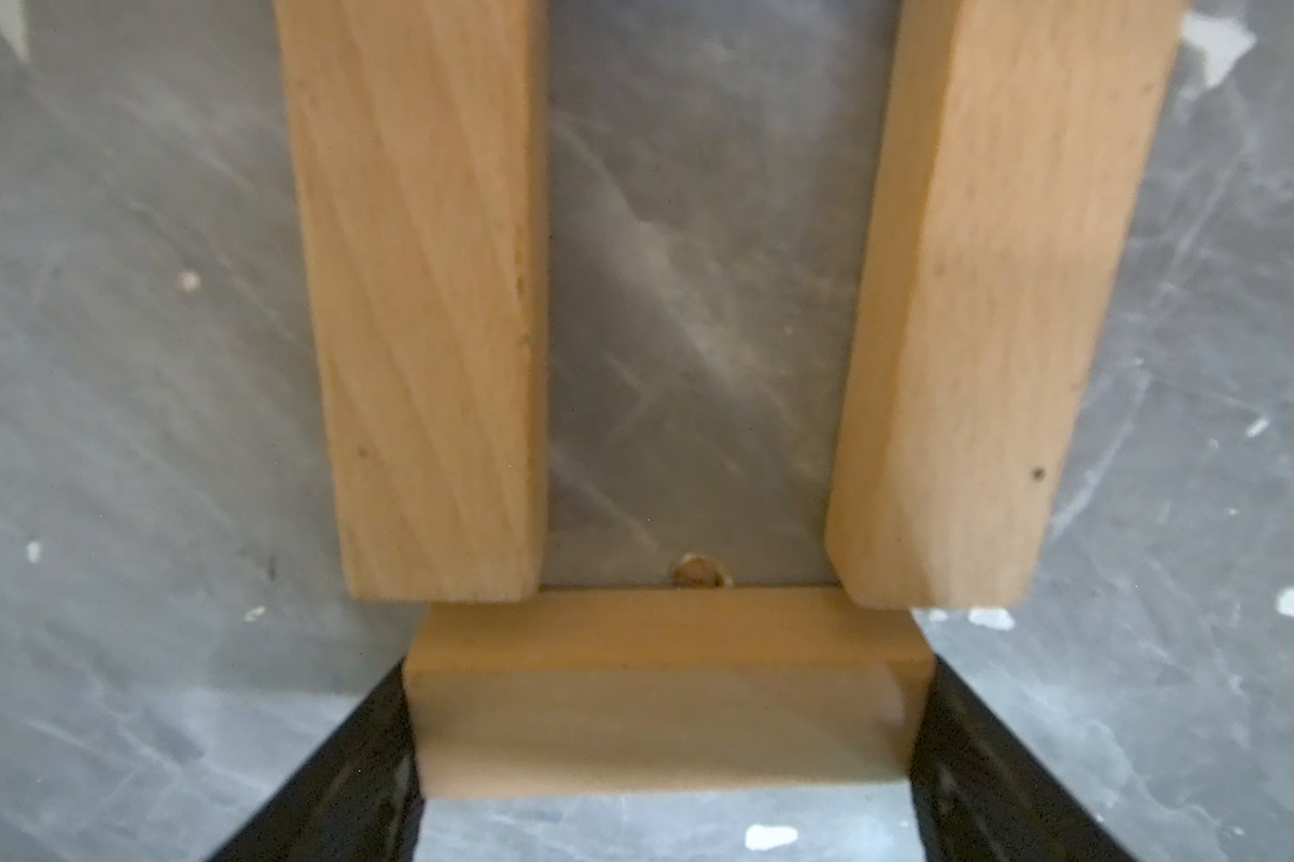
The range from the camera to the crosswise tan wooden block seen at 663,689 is 0.08 metres.
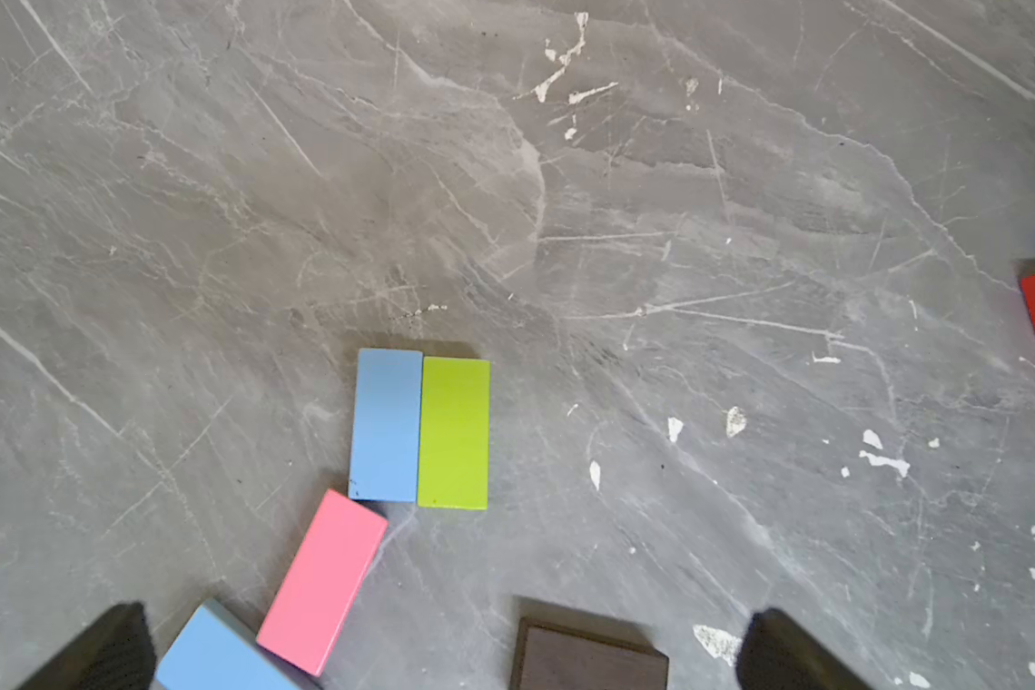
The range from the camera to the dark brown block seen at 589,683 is 0.24 metres.
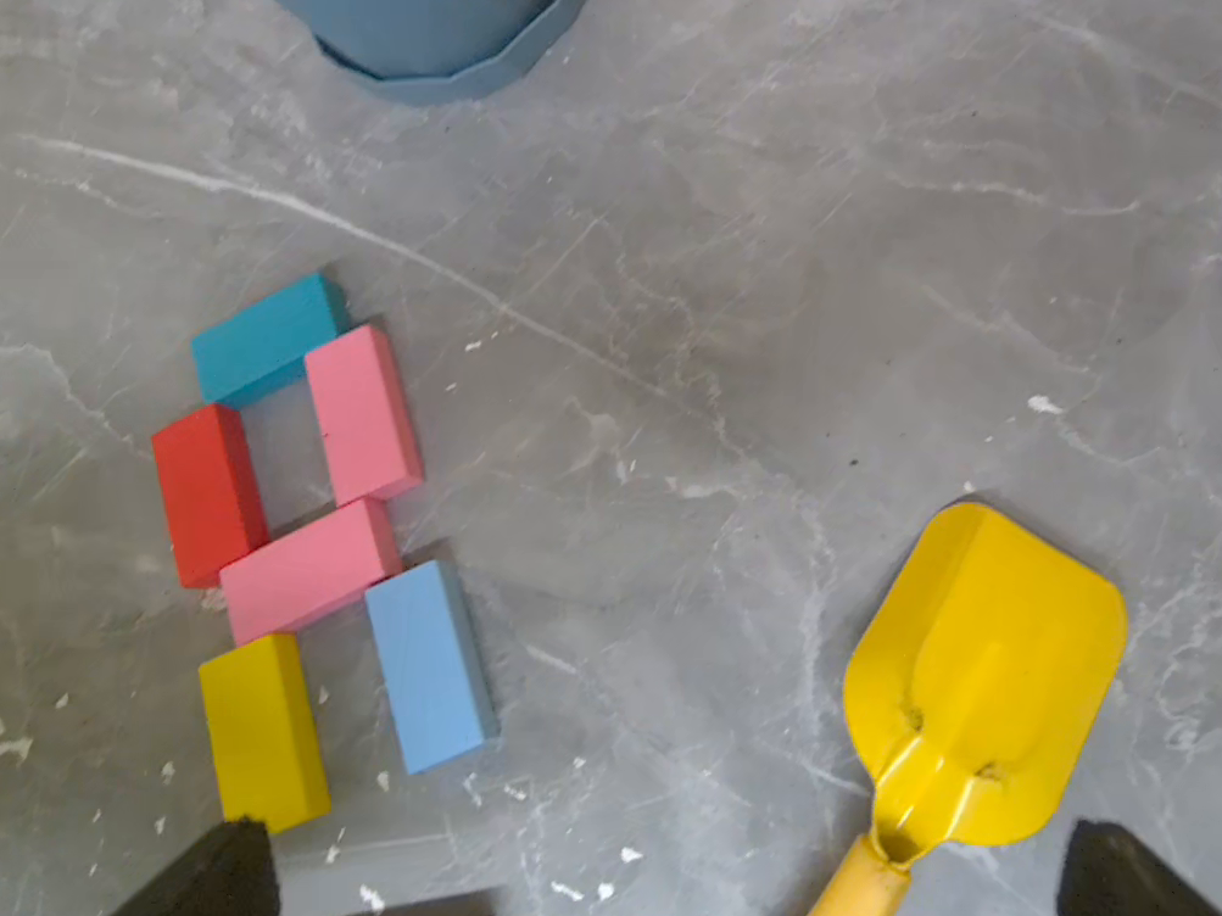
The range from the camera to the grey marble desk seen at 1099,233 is 0.29 metres.
